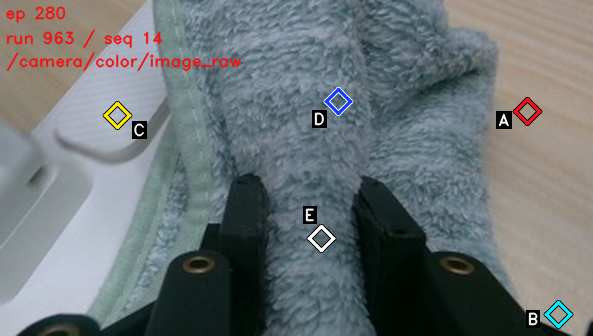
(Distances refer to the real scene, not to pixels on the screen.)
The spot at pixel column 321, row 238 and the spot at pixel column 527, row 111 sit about 12.0 cm from each other.
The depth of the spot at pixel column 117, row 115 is 16.4 cm.
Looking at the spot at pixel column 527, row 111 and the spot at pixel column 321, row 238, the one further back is the spot at pixel column 527, row 111.
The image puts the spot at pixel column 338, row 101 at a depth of 9.6 cm.
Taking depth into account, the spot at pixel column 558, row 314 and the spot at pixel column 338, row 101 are 9.2 cm apart.
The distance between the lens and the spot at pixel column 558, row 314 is 11.6 cm.
